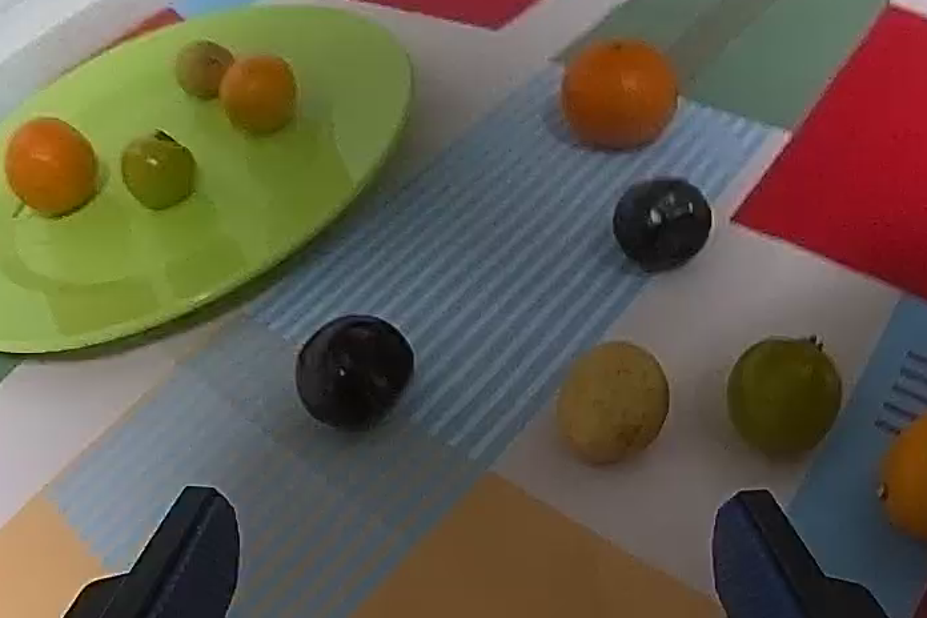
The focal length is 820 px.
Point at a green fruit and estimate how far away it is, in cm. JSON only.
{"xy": [785, 385], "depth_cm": 17.6}
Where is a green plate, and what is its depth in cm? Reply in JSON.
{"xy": [7, 277], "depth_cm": 27.0}
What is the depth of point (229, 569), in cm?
10.8
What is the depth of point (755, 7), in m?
0.35
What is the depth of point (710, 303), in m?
0.23
